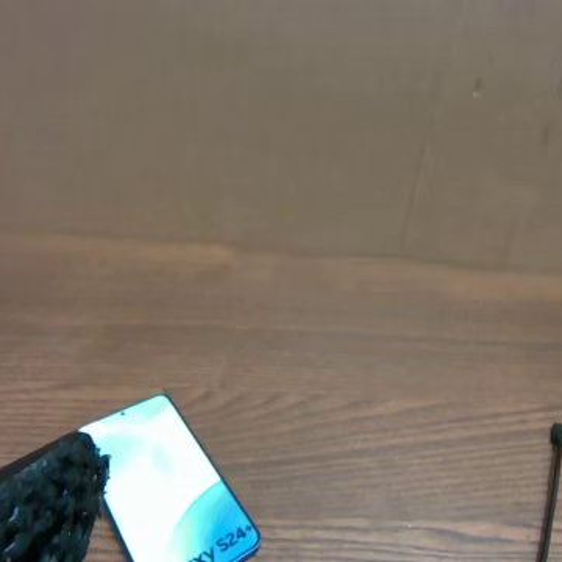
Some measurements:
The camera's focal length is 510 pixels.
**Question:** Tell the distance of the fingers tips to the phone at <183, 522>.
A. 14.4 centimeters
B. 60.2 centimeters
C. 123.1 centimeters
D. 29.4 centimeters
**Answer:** D

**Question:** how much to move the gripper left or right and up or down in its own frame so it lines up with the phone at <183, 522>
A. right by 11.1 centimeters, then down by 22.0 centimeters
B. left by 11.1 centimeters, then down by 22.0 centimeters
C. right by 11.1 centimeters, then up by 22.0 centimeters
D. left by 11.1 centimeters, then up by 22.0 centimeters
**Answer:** B

